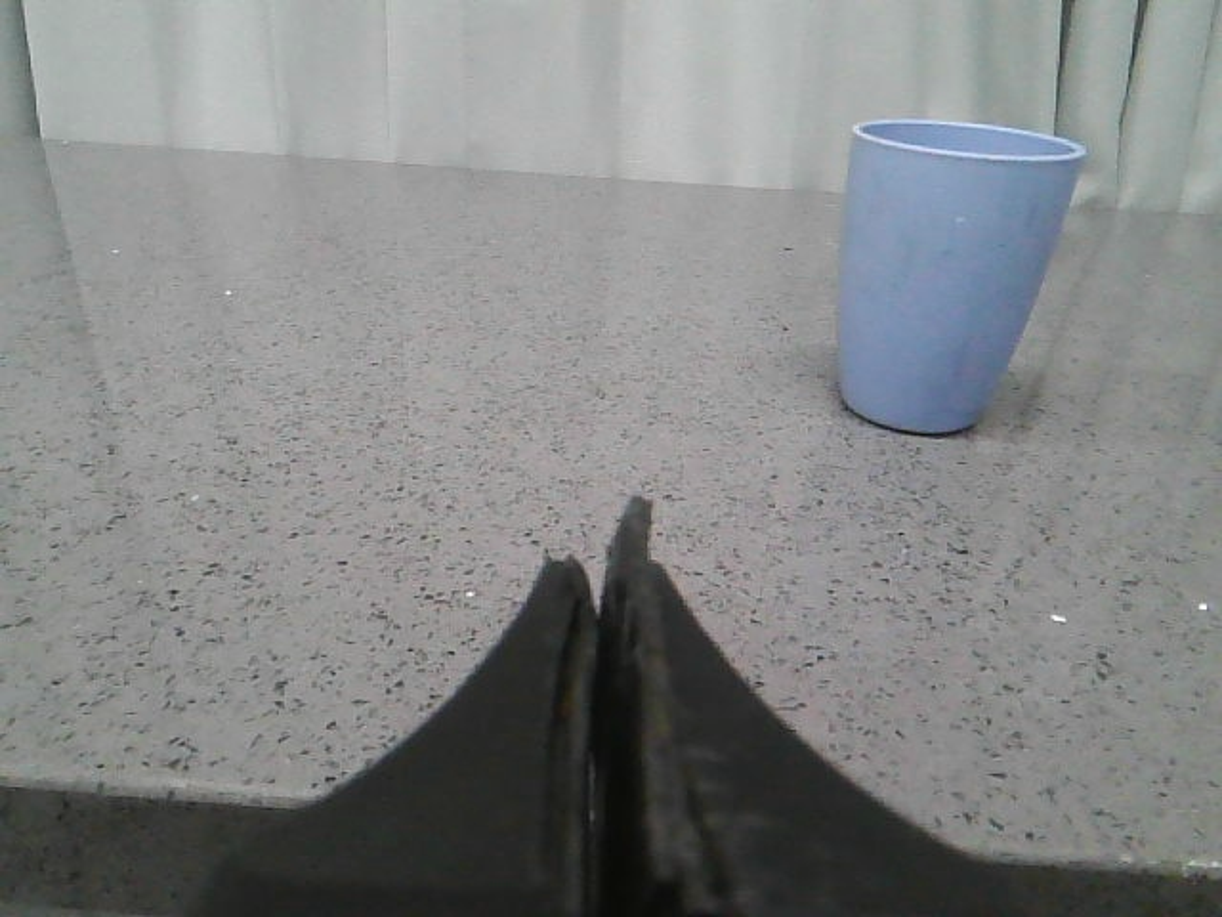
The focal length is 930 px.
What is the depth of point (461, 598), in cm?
25.1
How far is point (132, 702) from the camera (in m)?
0.212
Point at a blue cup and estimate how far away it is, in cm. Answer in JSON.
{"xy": [955, 277], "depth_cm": 32.0}
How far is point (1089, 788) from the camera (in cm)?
20.4
